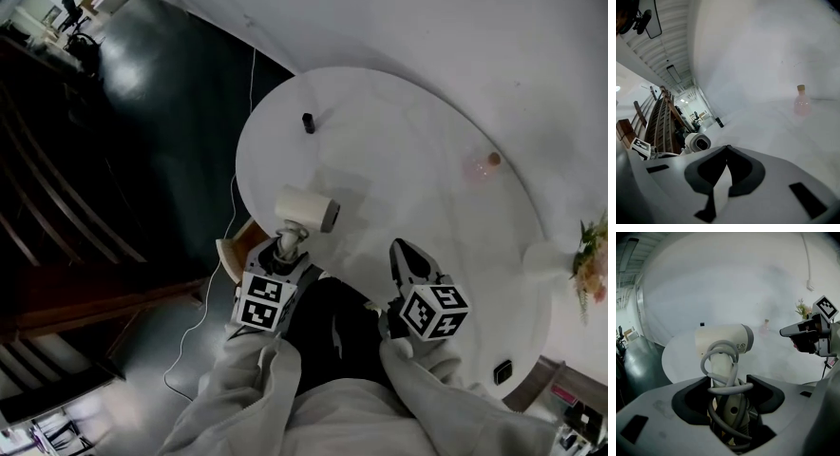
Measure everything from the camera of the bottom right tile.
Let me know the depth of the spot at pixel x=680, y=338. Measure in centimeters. 29.7 centimeters
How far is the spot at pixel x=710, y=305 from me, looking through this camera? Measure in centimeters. 59.3 centimeters
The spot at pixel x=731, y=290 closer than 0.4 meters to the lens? nope
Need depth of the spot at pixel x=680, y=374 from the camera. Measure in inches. 5.9 inches
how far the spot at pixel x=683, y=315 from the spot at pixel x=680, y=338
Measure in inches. 24.4 inches
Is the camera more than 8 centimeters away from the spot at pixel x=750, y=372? yep
